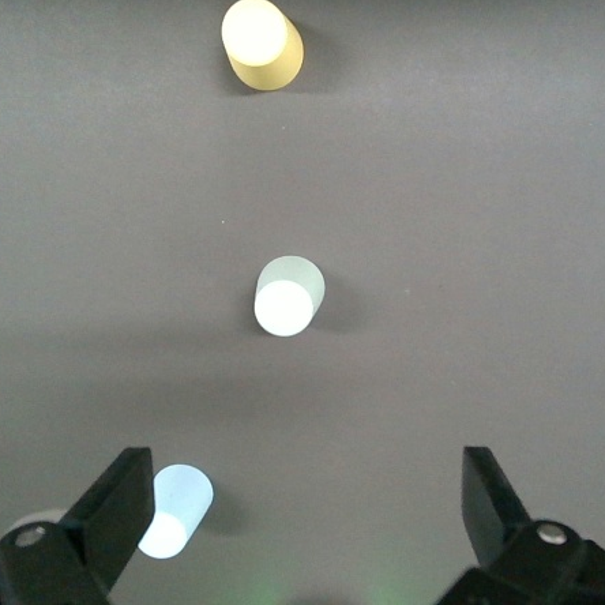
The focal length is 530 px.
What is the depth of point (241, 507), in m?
0.648
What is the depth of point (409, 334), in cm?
59.8
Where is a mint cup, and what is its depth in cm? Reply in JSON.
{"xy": [288, 297], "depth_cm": 49.3}
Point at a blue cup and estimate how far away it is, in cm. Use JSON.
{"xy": [177, 510], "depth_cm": 57.2}
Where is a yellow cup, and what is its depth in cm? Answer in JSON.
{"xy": [263, 44], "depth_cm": 45.7}
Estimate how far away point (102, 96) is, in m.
0.547
